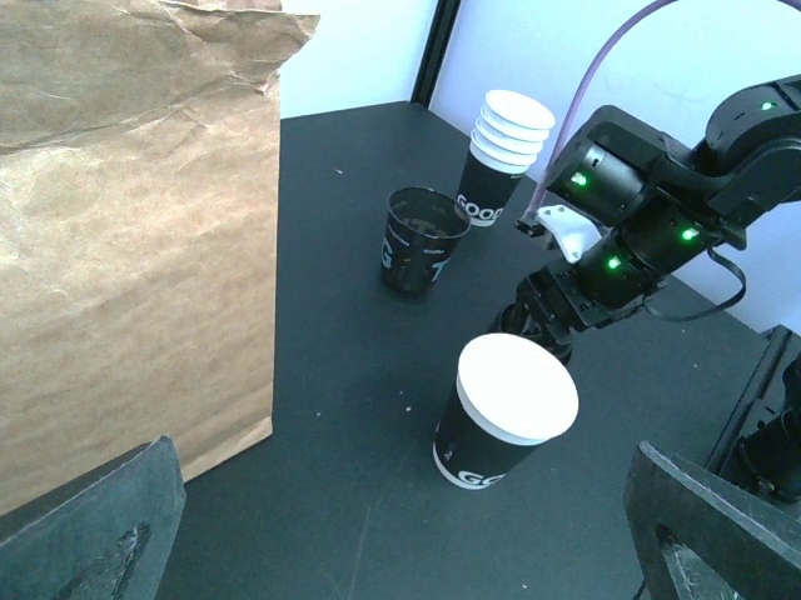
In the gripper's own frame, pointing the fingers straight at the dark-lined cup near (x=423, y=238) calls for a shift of 0.015 metres right and 0.076 metres down.
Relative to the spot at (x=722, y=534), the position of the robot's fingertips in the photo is higher.
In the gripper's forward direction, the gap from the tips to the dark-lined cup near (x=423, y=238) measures 0.381 metres.
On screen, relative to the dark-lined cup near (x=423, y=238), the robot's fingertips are lower.
